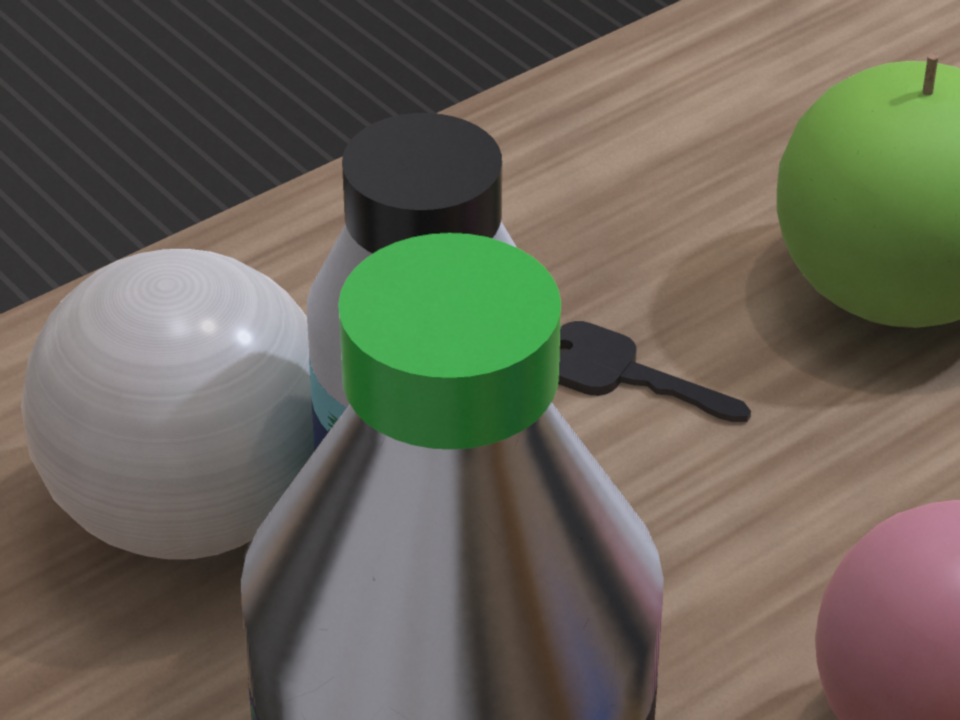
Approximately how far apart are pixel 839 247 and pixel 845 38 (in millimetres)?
140

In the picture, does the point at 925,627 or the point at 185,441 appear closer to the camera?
the point at 925,627

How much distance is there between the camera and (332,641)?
0.347 m

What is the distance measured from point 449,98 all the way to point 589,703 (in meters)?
1.898

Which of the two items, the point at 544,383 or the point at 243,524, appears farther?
the point at 243,524

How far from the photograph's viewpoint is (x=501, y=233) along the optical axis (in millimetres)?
472

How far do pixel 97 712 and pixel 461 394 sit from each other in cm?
21.3

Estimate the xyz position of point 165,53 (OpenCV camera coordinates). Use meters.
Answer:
(-0.290, -0.283, 2.279)

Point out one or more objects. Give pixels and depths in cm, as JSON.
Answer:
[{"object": "key", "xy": [616, 364], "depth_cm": 58.7}]

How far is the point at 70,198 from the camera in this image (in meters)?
2.117

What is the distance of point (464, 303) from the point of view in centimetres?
33.3

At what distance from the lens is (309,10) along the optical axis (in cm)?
233.2

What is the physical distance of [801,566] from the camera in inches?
21.34

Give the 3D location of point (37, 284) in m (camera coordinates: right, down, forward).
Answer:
(-0.364, -0.062, 2.032)

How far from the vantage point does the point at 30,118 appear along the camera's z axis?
2.203 m

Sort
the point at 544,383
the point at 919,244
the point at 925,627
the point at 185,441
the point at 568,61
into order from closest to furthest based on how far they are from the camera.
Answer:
the point at 544,383 < the point at 925,627 < the point at 185,441 < the point at 919,244 < the point at 568,61

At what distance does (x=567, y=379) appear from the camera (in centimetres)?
58.4

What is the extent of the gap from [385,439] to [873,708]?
16.9cm
